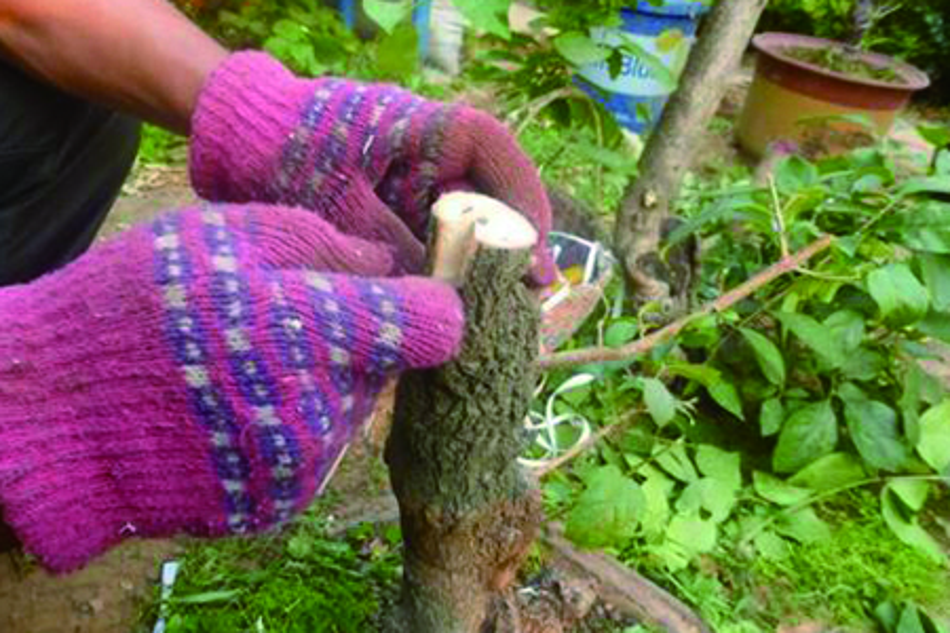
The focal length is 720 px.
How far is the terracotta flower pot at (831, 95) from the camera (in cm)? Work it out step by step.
Opposite edges: (749, 85), (928, 85)
Real size ≈ 31.4 cm
Size in pixels = 928 − 749 = 179 px
Depth = focal length × real size ÷ size in pixels = 720 × 31.4 ÷ 179 = 126.3 cm
